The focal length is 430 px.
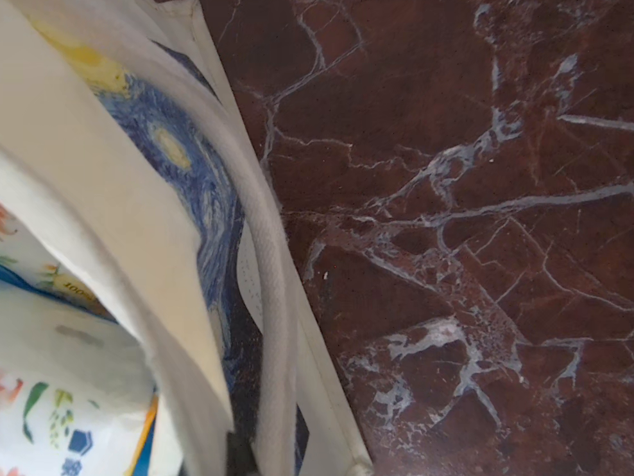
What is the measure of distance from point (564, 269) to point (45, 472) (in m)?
0.334

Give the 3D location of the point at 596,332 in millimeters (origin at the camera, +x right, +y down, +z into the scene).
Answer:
(178, 57, 346)

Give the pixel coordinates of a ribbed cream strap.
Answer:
[272,284]

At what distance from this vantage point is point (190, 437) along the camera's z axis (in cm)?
7.8

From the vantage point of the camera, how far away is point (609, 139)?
13.31 inches

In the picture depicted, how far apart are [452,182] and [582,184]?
0.080 metres

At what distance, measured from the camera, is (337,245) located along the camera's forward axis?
0.341 m

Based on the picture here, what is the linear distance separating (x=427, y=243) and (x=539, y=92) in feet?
0.397

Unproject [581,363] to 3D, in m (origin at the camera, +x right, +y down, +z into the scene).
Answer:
(0.170, 0.076, 0.348)

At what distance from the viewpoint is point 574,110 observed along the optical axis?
1.104 ft

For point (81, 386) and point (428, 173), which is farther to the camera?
point (428, 173)

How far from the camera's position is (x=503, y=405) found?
35.0 centimetres

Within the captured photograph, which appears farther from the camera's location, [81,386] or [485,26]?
[485,26]

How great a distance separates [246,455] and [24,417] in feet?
0.218

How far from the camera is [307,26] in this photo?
330 mm

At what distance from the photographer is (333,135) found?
1.100 ft

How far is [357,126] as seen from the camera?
33.5 cm
